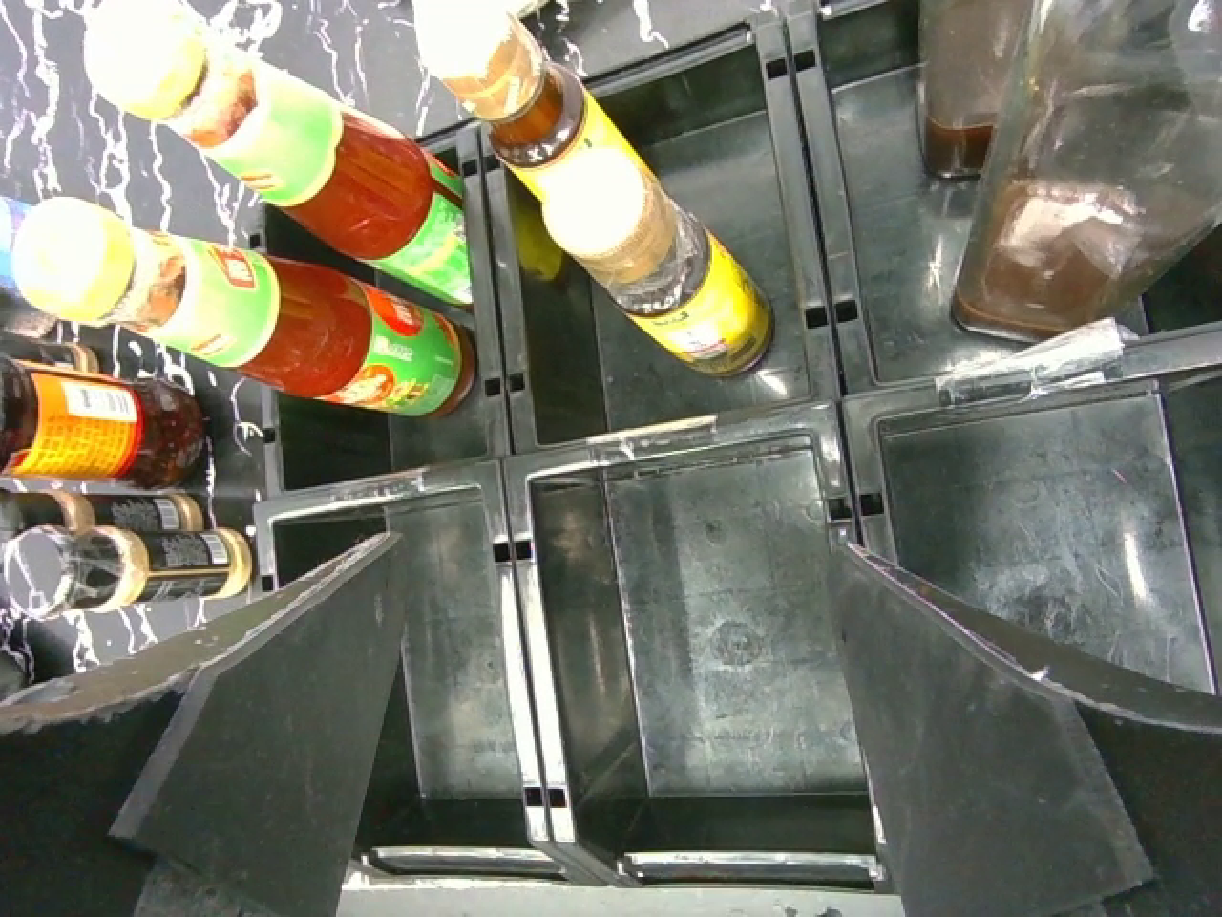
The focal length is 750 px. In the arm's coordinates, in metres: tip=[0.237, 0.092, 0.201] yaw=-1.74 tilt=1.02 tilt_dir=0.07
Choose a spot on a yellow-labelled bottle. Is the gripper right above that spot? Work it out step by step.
Yellow-labelled bottle: at (663, 268)
Spot straight below the gripper: (773, 554)
Error right in the picture ≈ -0.007 m
Error up in the picture ≈ 0.083 m
Picture right, in the arm's axes = (cos(yaw), sin(yaw)) = (cos(-1.74), sin(-1.74)) = (-0.168, -0.986)
Picture up, in the arm's axes = (-sin(yaw), cos(yaw)) = (0.986, -0.168)
Move = error right × picture right + error up × picture up = -0.007 × (-0.168, -0.986) + 0.083 × (0.986, -0.168) = (0.083, -0.007) m
Goal = tip + move = (0.237, 0.092) + (0.083, -0.007) = (0.320, 0.085) m
Distance to move = √(0.083² + (-0.007)²) = 0.083 m
Lined up (within 0.02 m)? 0.083 ≥ 0.02, so no
